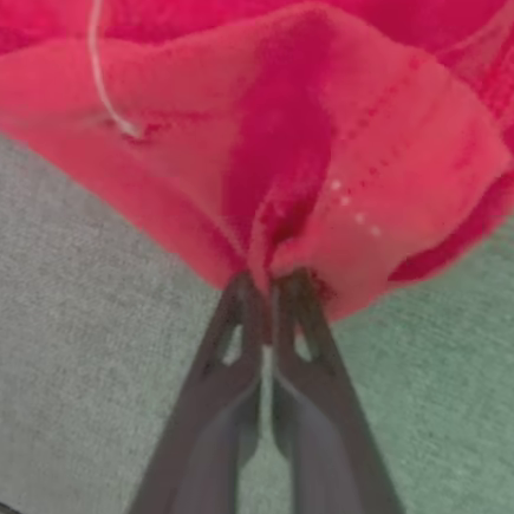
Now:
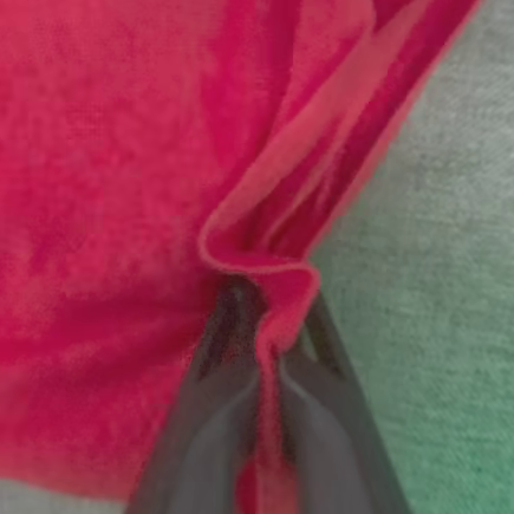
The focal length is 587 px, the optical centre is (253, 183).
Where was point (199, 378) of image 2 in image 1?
on the gripper
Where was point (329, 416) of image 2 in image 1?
on the gripper
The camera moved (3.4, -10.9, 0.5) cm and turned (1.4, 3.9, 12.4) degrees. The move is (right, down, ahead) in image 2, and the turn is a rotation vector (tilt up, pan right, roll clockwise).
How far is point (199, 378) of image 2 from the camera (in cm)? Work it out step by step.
In image 1: it moves with the camera, so can't triangulate
Depth ≈ 7.6 cm
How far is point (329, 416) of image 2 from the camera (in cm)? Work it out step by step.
In image 1: it moves with the camera, so can't triangulate
Depth ≈ 6.8 cm
